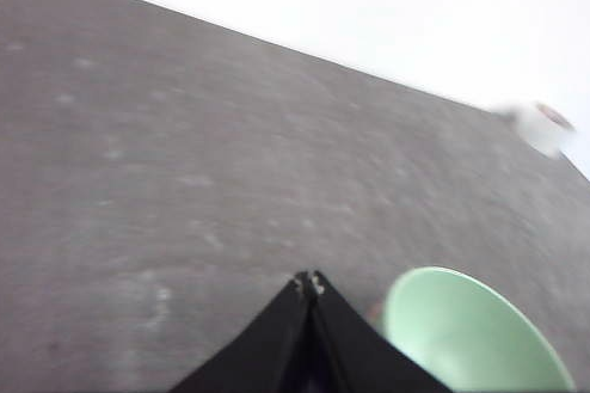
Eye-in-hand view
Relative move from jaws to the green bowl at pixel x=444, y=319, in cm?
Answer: 10.4 to the right, 17.5 down, 23.8 forward
